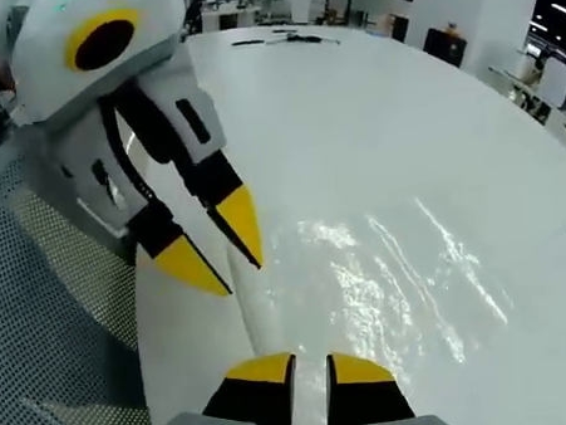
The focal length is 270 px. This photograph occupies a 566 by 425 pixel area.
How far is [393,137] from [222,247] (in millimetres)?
298

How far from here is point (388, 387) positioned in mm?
66

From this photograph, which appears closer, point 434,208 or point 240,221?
point 240,221

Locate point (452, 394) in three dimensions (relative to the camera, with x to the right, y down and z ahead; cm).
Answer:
(12.2, 13.4, 13.2)

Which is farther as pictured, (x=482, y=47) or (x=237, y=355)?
(x=482, y=47)

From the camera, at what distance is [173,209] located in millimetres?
259

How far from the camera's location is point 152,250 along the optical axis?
0.125m

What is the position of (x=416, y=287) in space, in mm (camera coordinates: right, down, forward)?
(112, 63, 199)

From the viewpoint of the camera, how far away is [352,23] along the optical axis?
462.3 cm

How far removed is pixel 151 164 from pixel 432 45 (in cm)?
271.2

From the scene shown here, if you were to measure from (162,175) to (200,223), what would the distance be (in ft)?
0.330

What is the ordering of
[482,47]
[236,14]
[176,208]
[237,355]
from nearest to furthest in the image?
[237,355], [176,208], [482,47], [236,14]

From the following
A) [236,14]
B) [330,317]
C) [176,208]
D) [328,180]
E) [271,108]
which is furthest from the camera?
[236,14]

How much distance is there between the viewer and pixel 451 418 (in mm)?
118

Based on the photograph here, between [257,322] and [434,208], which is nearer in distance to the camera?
[257,322]

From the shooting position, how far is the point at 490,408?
0.377 feet

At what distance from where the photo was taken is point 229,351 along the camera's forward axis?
166 mm

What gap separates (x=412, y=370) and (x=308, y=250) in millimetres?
131

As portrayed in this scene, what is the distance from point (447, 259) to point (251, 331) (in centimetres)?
19.0

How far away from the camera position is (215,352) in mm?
164

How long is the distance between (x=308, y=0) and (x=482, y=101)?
220.49 inches

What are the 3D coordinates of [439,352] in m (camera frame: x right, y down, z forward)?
(0.118, 0.108, 0.157)

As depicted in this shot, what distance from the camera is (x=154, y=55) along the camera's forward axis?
0.318ft
